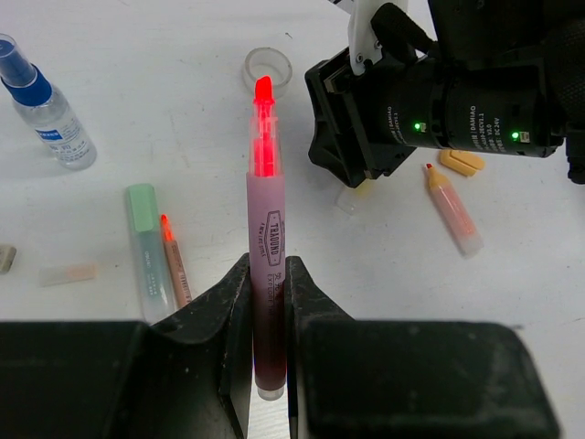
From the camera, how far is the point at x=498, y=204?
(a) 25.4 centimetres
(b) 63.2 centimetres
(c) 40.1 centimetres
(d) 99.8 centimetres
c

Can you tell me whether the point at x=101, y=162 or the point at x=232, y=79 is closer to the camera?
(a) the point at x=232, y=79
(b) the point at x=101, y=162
b

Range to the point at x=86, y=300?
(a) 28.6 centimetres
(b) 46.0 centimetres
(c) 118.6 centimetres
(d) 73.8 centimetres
a

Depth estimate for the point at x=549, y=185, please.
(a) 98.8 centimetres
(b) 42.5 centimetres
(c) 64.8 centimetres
b

